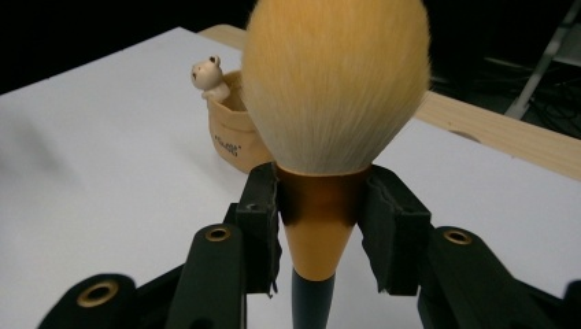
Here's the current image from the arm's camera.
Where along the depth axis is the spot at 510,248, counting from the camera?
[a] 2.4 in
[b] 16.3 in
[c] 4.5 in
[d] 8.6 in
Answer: [d]
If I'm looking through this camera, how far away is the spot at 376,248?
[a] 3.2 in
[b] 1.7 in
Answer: [a]
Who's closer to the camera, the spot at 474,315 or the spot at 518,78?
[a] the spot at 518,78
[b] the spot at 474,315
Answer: [b]
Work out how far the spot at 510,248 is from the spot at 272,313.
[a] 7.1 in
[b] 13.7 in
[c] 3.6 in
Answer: [a]
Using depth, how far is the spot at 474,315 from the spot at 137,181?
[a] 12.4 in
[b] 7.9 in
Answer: [a]
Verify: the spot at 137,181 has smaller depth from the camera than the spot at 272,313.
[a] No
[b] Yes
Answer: [a]
